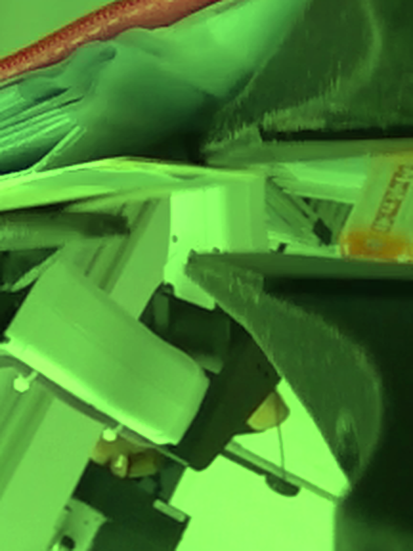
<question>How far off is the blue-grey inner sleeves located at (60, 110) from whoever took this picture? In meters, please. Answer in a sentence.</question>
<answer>In this image, the depth of the blue-grey inner sleeves located at (60, 110) is roughly 0.125 meters.</answer>
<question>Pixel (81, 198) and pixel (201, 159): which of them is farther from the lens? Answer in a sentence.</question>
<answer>Measured from the camera, the farther of pixel (81, 198) and pixel (201, 159) is pixel (81, 198).</answer>
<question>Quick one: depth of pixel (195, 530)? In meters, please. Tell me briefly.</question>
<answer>Measured from the camera, pixel (195, 530) is 3.045 meters away.</answer>
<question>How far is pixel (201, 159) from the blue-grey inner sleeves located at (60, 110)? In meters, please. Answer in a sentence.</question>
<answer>A straight line from pixel (201, 159) to the blue-grey inner sleeves located at (60, 110) would be 0.028 meters long.</answer>
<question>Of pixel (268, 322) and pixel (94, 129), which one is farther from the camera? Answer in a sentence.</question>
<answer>Comparing pixel (268, 322) and pixel (94, 129), the more distant object is pixel (94, 129).</answer>
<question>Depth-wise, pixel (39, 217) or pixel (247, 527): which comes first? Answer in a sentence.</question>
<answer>Looking at pixel (39, 217) and pixel (247, 527), what sits nearer the lens is pixel (39, 217).</answer>
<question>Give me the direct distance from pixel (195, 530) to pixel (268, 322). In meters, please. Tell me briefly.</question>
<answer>The 3D distance between pixel (195, 530) and pixel (268, 322) comes to 3.105 meters.</answer>
